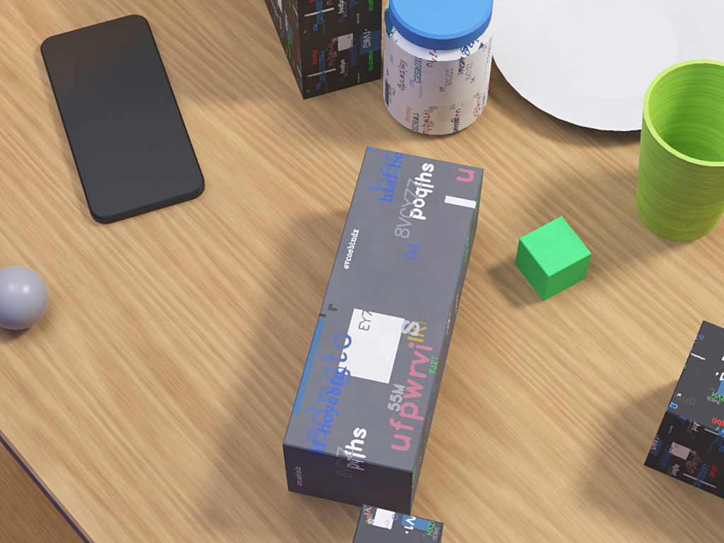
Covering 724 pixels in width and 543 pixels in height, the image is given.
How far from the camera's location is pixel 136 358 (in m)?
0.930

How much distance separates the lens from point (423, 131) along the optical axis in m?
1.005

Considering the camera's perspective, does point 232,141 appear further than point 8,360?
Yes

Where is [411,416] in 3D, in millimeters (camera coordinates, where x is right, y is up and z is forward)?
(27, -80, 833)

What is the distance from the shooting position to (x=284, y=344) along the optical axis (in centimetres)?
93.5

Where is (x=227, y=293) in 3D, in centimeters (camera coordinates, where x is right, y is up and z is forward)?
(-8.6, -1.4, 95.3)

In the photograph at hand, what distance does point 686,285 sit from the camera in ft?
3.132

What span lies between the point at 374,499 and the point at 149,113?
320mm

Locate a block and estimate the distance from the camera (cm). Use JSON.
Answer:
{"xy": [552, 258], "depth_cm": 92.8}

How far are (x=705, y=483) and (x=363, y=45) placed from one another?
362 millimetres

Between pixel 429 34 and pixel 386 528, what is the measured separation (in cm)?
35.3

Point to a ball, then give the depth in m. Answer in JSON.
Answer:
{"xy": [22, 298], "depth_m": 0.911}

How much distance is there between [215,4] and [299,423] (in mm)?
373

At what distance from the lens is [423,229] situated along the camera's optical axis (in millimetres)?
894

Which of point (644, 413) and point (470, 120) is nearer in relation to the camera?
point (644, 413)

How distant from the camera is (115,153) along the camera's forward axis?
0.998 meters

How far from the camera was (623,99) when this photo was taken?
1.022m

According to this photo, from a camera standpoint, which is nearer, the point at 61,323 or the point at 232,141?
the point at 61,323

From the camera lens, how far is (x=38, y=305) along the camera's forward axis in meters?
0.918
